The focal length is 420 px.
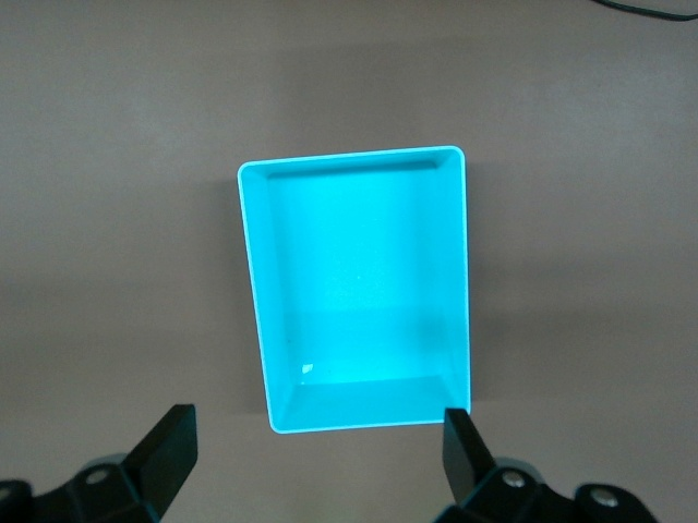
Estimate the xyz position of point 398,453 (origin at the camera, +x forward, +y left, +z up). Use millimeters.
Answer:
(617, -69, -280)

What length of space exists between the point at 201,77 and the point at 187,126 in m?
0.063

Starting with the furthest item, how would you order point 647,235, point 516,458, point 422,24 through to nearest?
point 516,458 > point 647,235 > point 422,24

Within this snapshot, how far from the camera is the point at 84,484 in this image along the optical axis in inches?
4.01

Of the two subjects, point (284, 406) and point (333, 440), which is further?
point (333, 440)

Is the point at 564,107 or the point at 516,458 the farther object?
the point at 516,458

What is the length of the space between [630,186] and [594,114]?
4.12 inches

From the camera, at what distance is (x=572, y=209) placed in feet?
1.787

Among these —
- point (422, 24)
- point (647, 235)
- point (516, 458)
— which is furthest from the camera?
point (516, 458)

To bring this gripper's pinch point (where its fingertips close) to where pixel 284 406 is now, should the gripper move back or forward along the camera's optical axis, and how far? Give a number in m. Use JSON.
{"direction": "forward", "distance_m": 0.362}

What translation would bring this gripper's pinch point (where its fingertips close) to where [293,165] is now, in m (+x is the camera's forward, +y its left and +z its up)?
(0.306, 0.053, 0.169)

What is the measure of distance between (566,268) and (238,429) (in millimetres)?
513

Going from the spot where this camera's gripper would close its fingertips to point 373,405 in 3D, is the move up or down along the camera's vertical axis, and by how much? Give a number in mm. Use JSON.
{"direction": "down", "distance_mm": 121}

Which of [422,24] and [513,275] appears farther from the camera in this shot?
[513,275]

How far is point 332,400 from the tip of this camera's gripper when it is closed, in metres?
0.402

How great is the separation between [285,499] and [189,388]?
22.5 cm

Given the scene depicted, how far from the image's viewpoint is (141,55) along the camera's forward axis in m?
0.517

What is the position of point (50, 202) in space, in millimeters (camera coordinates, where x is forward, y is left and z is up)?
(554, 399, 81)

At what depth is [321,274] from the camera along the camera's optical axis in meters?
0.561

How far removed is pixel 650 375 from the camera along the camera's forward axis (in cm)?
58.6

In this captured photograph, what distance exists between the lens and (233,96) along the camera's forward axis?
525 mm

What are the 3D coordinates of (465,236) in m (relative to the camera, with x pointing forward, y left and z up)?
(0.443, -0.119, 0.028)

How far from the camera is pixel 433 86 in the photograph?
0.518 meters

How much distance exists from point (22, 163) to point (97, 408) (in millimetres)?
353

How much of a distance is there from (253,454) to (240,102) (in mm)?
495

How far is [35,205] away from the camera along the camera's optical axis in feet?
1.820

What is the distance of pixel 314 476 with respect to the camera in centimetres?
62.7
